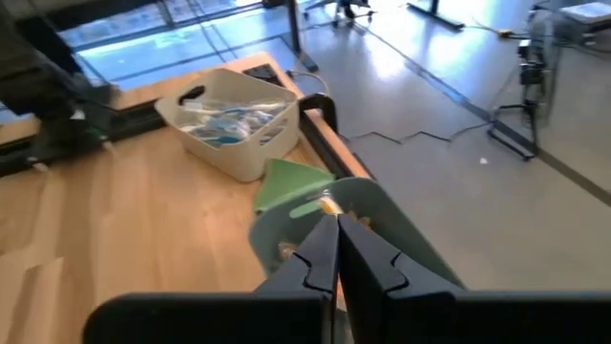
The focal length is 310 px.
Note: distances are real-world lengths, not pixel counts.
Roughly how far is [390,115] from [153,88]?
1.511 metres

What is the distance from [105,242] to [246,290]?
20.9cm

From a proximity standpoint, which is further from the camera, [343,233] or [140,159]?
[140,159]

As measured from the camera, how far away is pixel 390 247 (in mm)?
77

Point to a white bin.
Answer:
[229,120]

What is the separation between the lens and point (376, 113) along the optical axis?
1.942 m

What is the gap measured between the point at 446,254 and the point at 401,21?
96.33 inches

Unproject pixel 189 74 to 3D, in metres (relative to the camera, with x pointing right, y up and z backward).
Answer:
(-0.279, 0.224, -0.703)

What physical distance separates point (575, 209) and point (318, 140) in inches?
56.54

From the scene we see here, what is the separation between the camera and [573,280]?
3.693 feet

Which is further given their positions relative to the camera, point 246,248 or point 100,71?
point 100,71

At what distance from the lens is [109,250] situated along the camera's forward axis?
38.6 centimetres

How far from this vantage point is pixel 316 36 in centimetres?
285.9

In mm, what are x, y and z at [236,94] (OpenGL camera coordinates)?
(-129, 134, -531)

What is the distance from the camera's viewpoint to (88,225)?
1.370ft

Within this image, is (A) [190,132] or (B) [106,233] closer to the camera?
(B) [106,233]

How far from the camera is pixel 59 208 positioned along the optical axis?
44.5cm

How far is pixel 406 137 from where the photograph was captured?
1.757 meters
